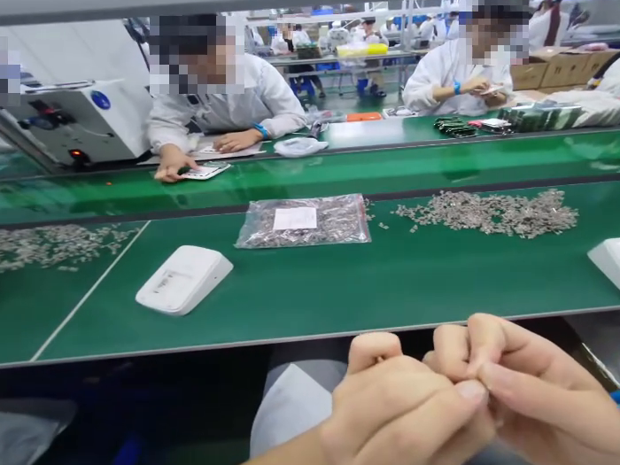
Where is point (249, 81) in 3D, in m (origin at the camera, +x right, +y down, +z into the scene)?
(-0.202, -0.681, 0.946)

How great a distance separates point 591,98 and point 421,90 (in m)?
0.602

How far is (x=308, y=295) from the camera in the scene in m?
0.645

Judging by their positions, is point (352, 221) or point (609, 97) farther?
point (609, 97)

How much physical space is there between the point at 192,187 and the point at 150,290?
1.960 ft

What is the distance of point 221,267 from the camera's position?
0.502 metres

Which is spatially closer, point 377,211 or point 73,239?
point 377,211

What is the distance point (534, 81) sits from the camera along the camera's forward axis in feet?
7.397

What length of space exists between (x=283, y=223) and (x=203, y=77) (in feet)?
2.438

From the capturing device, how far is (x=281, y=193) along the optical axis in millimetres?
1588

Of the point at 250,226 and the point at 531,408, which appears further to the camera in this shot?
the point at 250,226

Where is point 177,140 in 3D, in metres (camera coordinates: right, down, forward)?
(-0.433, -0.412, 0.987)

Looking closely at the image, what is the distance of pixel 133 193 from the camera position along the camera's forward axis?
1.037 m

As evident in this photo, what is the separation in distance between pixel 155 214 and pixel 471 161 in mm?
1454

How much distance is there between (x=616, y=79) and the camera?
902mm

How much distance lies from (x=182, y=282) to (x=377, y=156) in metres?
1.067

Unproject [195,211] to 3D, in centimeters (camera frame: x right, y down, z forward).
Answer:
(-51.3, -13.6, 138.5)

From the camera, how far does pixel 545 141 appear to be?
98.2cm

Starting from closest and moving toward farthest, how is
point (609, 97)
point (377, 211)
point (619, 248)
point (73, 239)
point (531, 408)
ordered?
point (531, 408)
point (619, 248)
point (377, 211)
point (73, 239)
point (609, 97)

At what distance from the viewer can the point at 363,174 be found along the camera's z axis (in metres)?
1.347

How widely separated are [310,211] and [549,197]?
1.578 feet

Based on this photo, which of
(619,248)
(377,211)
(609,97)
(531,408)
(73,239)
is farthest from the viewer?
(609,97)

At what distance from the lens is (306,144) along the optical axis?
2.915 ft
